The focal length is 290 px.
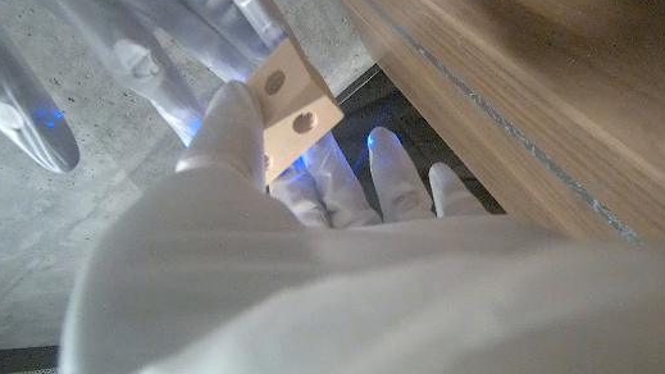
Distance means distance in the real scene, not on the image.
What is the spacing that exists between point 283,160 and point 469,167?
0.45 m

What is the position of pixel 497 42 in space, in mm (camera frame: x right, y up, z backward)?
(119, 95, -201)

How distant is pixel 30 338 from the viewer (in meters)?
1.11

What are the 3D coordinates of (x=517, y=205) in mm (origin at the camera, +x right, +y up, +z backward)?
(259, -24, -381)

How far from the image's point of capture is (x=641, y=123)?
13.0 centimetres

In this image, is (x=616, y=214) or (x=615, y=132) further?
(x=616, y=214)

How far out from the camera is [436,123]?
52.2 cm

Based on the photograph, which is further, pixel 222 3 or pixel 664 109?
pixel 222 3

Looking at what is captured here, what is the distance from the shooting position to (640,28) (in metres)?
0.11

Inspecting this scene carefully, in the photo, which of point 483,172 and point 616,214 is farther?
point 483,172

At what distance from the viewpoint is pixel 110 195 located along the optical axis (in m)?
0.83

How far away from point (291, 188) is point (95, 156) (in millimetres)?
785

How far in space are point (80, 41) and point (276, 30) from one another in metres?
0.59

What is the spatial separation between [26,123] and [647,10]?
25.8 centimetres

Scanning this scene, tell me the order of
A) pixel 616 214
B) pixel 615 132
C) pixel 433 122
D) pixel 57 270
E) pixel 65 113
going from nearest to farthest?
pixel 615 132 → pixel 616 214 → pixel 433 122 → pixel 65 113 → pixel 57 270

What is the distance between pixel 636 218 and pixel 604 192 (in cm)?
2.3

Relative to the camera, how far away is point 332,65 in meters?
0.78

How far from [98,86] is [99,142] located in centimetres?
14.3

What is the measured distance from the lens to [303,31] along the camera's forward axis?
690mm

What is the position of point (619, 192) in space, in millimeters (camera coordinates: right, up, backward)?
(187, -3, -172)

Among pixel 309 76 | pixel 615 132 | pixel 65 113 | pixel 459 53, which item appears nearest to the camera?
pixel 309 76

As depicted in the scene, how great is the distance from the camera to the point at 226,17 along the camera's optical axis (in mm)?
169

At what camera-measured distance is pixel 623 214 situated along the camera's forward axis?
18.0 centimetres
